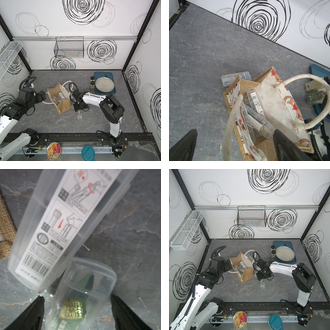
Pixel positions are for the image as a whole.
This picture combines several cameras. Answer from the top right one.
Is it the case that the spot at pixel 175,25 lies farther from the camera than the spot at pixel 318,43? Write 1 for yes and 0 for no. 0
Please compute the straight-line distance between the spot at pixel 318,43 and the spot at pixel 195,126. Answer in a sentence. The vector from the spot at pixel 318,43 to the spot at pixel 195,126 has a length of 29.6 inches.
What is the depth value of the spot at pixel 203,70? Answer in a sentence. The scene depth at the spot at pixel 203,70 is 13.1 inches.
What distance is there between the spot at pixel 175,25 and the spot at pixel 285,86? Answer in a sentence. In the real scene, the spot at pixel 175,25 and the spot at pixel 285,86 are separated by 19.2 inches, point to point.
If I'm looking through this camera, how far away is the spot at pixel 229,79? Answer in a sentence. In camera coordinates, the spot at pixel 229,79 has a depth of 13.8 inches.
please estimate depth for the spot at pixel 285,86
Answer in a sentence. Judging by eye, the spot at pixel 285,86 is 11.1 inches from the camera.
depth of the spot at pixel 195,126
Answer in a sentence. The distance between the camera and the spot at pixel 195,126 comes out to 10.2 inches.
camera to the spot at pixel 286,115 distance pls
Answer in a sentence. From where the picture was taken, the spot at pixel 286,115 is about 11.4 inches away.
